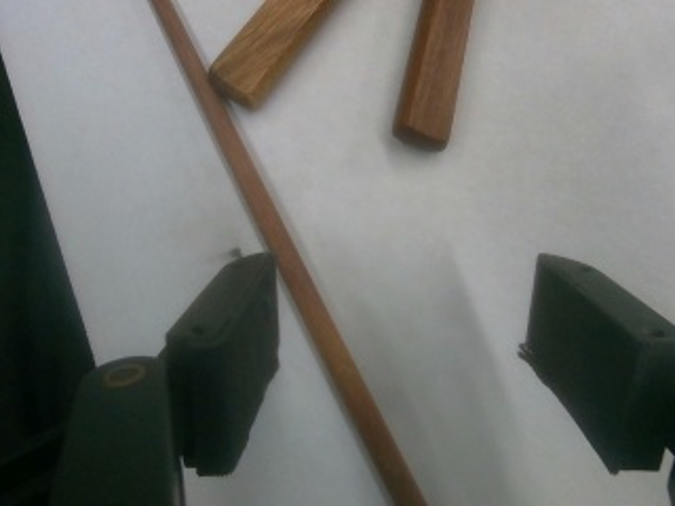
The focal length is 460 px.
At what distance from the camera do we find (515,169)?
0.135 m

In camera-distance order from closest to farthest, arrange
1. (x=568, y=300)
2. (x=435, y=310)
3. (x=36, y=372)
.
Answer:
1. (x=568, y=300)
2. (x=435, y=310)
3. (x=36, y=372)

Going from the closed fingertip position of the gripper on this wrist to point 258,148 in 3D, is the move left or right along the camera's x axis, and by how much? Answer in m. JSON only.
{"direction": "left", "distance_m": 0.038}

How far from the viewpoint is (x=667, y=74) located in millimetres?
139

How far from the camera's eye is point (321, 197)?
0.438 feet

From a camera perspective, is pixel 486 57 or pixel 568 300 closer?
pixel 568 300

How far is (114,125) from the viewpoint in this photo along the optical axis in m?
0.136

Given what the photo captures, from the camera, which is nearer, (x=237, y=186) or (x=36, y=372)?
(x=237, y=186)

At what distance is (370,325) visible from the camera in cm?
12.8

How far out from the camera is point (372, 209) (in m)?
0.133

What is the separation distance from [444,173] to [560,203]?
0.118ft

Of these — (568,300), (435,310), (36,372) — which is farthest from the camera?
(36,372)

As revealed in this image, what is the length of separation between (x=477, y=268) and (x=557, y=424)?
1.92 inches

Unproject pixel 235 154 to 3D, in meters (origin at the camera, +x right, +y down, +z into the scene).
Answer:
(-0.029, -0.028, 0.135)

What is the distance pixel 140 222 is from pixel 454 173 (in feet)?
0.301

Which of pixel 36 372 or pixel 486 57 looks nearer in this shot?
pixel 486 57

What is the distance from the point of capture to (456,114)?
0.137 m

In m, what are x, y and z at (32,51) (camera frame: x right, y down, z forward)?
(-0.090, -0.060, 0.139)

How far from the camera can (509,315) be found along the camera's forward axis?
0.129 meters

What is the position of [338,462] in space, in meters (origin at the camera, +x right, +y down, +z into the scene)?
(0.000, 0.057, 0.123)

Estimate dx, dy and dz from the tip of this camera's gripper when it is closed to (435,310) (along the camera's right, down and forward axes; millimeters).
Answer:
(13, 8, 17)

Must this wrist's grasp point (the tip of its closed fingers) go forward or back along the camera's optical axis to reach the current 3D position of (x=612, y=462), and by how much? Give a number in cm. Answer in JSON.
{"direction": "back", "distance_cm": 4.2}

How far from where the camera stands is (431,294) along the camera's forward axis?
0.425 feet

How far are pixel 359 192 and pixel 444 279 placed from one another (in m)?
0.035

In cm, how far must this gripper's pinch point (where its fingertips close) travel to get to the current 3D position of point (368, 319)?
2.1

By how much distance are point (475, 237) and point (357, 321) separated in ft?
0.138

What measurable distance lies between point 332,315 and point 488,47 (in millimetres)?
95
